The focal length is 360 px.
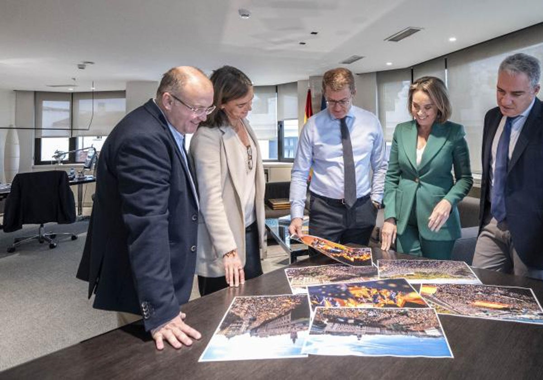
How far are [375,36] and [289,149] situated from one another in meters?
3.70

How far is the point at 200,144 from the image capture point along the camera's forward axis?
1.30 m

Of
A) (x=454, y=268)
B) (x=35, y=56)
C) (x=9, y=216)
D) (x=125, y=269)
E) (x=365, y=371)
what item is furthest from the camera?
(x=35, y=56)

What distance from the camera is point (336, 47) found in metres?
5.06

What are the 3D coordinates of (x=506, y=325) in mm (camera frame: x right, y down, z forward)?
(540, 312, 830)

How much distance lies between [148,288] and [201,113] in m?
0.52

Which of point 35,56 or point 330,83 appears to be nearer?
point 330,83

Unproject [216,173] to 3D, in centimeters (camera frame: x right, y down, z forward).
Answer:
(-20, -6, 128)

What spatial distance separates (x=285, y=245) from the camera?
9.96 ft

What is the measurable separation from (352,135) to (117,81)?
6.87 m

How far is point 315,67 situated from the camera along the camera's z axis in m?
6.25

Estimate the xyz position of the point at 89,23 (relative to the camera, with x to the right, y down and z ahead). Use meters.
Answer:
(-2.06, -1.88, 4.08)

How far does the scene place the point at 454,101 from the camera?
551cm

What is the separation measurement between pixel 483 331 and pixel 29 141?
9694mm

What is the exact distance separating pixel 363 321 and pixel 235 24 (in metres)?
3.98

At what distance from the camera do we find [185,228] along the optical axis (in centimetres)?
102

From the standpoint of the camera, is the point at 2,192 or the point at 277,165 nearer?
the point at 2,192

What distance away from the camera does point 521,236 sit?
131 cm

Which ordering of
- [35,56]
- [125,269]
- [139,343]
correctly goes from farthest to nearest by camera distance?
[35,56] → [125,269] → [139,343]

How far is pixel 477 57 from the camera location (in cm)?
507

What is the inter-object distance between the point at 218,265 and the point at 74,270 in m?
3.23

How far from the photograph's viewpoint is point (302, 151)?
1843mm

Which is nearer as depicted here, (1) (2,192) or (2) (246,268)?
(2) (246,268)
